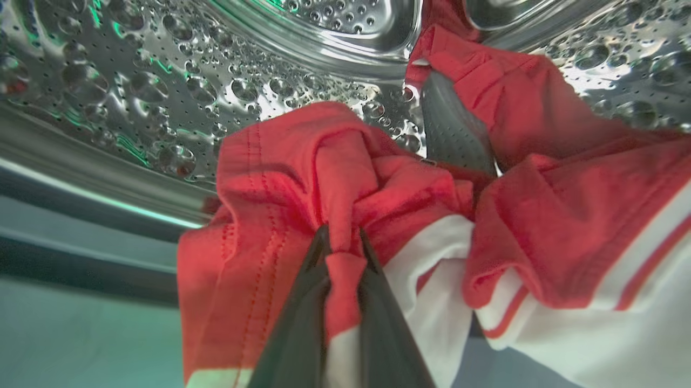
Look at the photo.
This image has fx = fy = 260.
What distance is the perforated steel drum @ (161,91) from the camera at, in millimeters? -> 222
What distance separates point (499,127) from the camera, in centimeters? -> 21.3
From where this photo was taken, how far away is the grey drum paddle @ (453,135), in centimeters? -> 22.5
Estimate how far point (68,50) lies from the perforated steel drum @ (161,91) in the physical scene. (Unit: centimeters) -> 6.3
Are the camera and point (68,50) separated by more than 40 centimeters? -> nope
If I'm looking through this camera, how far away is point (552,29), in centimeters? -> 25.4
